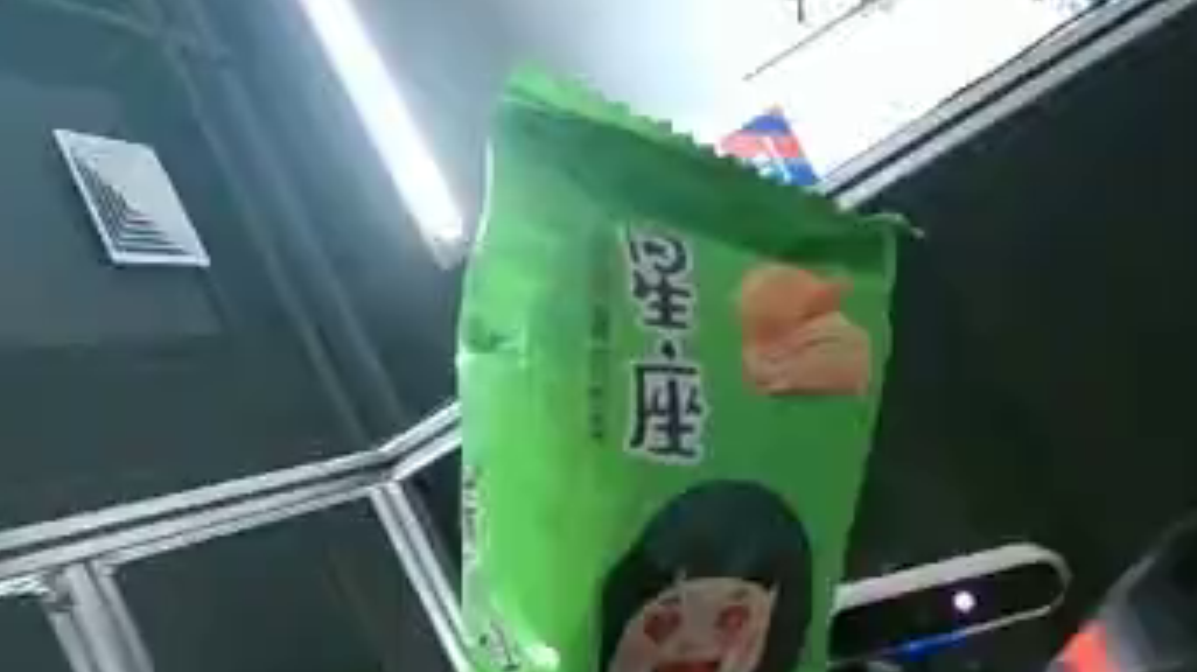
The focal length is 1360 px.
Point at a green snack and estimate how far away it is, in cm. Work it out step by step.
Position in the image: (677, 316)
Opposite edges: (466, 494), (845, 537)
Span in the image = sqrt((845 - 466)**2 + (537 - 494)**2) = 381 px
Real span ~ 4.2 cm
Distance = focal length * real span / span in the image = 1360 * 4.2 / 381 = 15.0 cm
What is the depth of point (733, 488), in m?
0.146
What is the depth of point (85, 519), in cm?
110.3
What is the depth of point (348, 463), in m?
1.491
